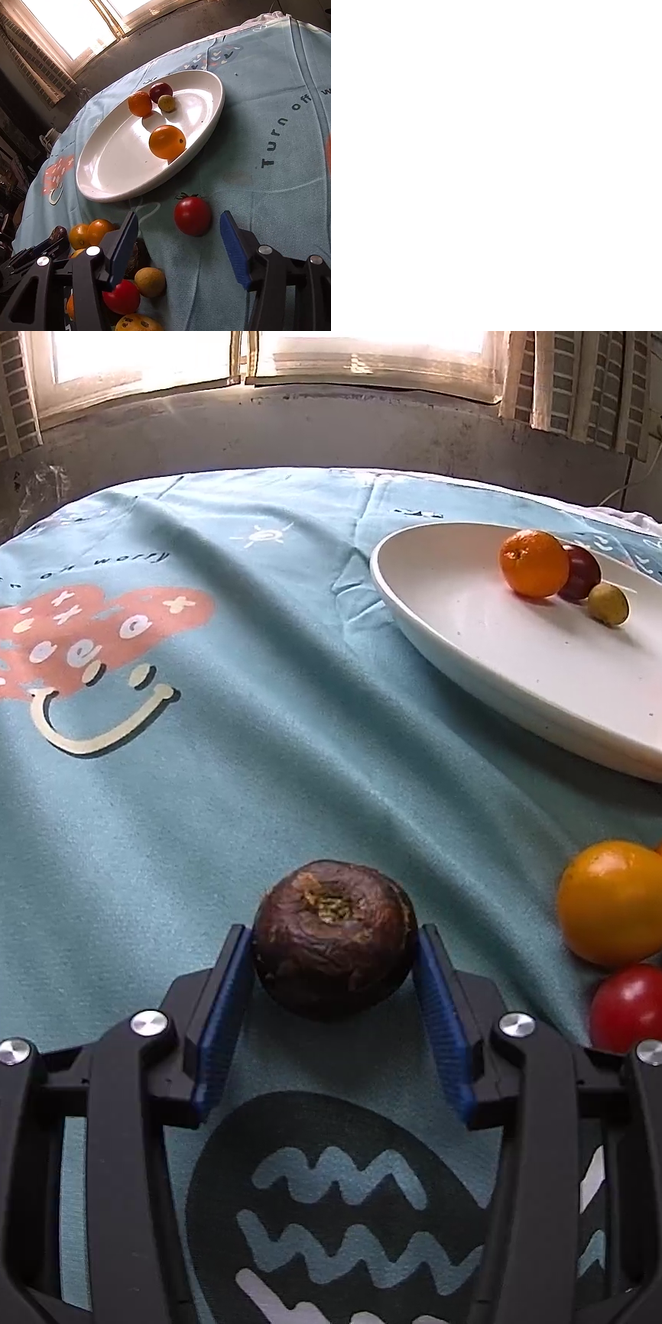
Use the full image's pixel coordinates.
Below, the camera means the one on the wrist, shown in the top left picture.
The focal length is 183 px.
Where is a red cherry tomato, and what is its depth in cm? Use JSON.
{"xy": [192, 216], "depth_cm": 13.3}
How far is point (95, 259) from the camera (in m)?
0.07
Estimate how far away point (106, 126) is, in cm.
33.2
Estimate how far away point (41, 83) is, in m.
0.83
